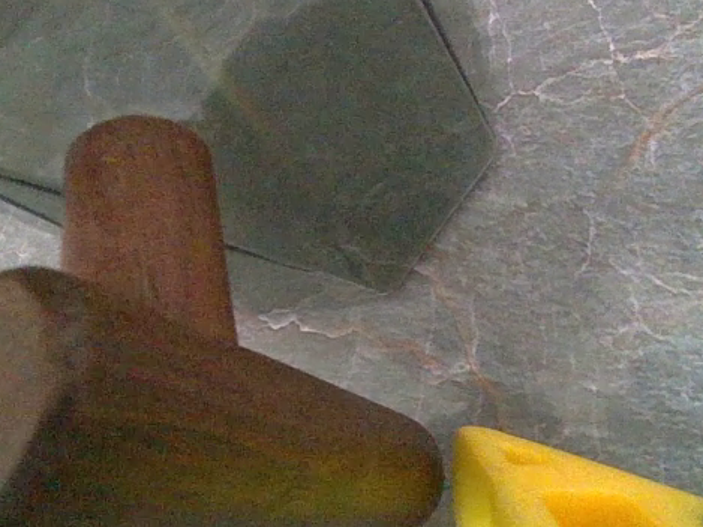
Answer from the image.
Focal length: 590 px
1. Checking: how far is the spot at pixel (375,23) from my camera right now?
A: 3.0 inches B: 4.9 inches
A: 3.0 inches
2. Between the spot at pixel (367,358) and the spot at pixel (222,153), what's closest to the camera?
A: the spot at pixel (367,358) B: the spot at pixel (222,153)
B: the spot at pixel (222,153)
3. Need depth of the spot at pixel (146,379) from the camera.
A: 3.3 inches B: 1.6 inches
B: 1.6 inches
